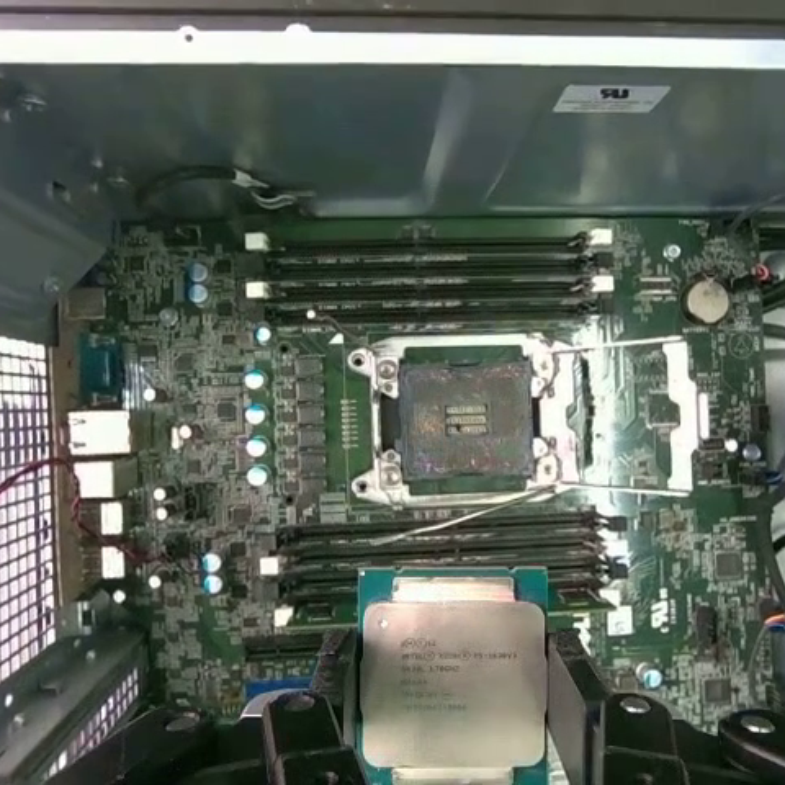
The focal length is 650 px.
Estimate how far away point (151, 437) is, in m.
0.28
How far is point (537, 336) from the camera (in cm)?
29.0
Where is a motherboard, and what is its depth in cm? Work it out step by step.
Pixel: (452, 391)
Edges: (138, 469), (768, 474)
Apparent span = sqrt((768 - 138)^2 + (474 - 469)^2) = 630 px
True span: about 28.3 cm
Distance from the camera = focal length * true span / apparent span = 650 * 28.3 / 630 = 29.2 cm
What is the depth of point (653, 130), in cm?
20.7
